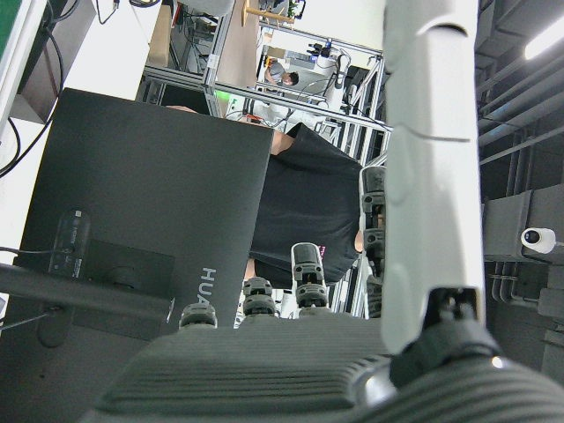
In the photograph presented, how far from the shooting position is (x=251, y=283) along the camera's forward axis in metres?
0.23

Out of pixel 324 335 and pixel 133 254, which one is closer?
pixel 324 335

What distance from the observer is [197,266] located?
1.849ft

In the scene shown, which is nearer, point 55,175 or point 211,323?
point 211,323

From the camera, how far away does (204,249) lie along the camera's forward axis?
0.56 meters

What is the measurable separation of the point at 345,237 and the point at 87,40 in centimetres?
86.0

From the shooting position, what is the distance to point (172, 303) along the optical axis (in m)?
0.51

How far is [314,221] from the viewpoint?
1.25 meters

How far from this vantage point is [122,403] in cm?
7.0

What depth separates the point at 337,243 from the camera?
128.0cm

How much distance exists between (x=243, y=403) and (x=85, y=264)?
1.836 feet

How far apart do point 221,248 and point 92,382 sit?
9.96 inches

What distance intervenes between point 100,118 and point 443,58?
0.59 m

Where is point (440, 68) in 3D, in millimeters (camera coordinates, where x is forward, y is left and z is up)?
(77, -30, 27)

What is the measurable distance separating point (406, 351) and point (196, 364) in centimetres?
4.0

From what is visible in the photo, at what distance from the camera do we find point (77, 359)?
0.56 m

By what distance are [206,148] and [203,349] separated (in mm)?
514

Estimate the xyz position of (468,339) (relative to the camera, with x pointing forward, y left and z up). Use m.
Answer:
(0.065, -0.030, -0.020)

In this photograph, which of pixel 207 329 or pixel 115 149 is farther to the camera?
pixel 115 149

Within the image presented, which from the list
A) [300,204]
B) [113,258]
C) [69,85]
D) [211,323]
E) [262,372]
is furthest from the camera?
[300,204]

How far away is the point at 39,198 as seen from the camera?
1.852 ft

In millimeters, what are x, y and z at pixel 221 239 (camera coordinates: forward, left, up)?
(567, 85, -34)

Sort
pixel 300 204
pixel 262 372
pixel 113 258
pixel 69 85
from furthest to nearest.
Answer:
pixel 300 204
pixel 69 85
pixel 113 258
pixel 262 372
